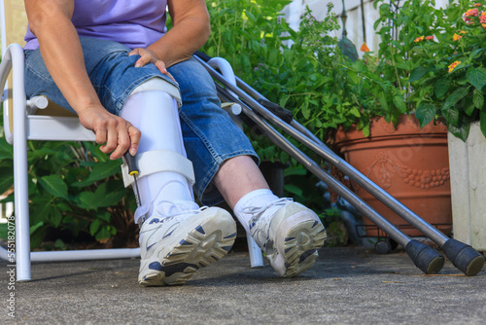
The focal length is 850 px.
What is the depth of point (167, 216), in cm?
178.2
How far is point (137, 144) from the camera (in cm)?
179.7
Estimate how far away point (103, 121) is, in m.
1.778
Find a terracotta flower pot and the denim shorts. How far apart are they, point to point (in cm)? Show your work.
Terracotta flower pot: pixel (403, 169), depth ≈ 278.6 cm
Denim shorts: pixel (194, 109), depth ≈ 204.0 cm
Offset in the image plane ≈ 66.1 cm
Depth offset = 278.6 - 204.0 = 74.6 cm
Distance = √(offset in the image plane² + depth offset²) = √(66.1² + 74.6²) = 99.7 cm
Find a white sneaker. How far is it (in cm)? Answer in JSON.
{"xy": [183, 244], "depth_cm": 167.6}
